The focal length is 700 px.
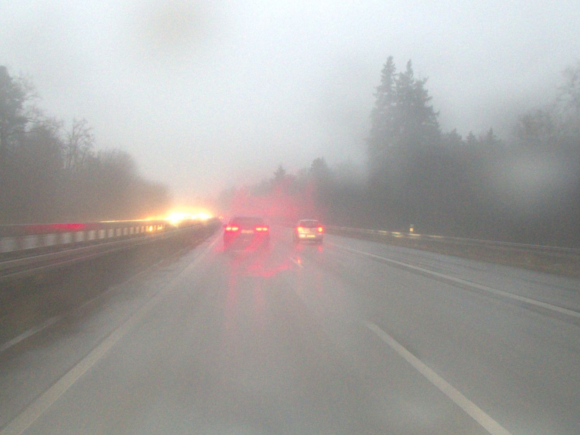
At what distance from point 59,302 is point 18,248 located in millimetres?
2791

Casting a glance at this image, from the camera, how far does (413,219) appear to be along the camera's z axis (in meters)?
42.3

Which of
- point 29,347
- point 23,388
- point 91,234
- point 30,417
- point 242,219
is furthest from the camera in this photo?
point 242,219

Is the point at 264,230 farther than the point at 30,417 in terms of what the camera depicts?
Yes

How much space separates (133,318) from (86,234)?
25.1ft

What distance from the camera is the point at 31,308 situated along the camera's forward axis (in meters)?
9.41

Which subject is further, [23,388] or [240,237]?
[240,237]

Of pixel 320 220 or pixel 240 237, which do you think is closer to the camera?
pixel 240 237

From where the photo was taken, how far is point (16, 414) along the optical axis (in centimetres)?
543

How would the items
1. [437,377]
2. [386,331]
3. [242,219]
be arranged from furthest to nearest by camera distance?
1. [242,219]
2. [386,331]
3. [437,377]

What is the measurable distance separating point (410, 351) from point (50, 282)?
811 cm

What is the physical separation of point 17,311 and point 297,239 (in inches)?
1260

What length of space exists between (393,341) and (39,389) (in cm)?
438

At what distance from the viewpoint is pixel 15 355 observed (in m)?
7.51

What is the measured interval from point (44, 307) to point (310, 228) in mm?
32095

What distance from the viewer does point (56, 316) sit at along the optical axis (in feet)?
32.2

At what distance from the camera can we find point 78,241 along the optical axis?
16.3 m

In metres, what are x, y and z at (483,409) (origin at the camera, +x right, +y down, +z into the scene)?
(1.58, 1.50, 5.84)

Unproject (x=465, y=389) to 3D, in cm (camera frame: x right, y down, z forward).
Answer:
(158, 148, 643)

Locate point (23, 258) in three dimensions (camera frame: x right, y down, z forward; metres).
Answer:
(-4.71, 0.70, 12.31)

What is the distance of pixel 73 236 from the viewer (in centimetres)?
1627

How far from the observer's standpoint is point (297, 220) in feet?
136

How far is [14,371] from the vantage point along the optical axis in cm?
714
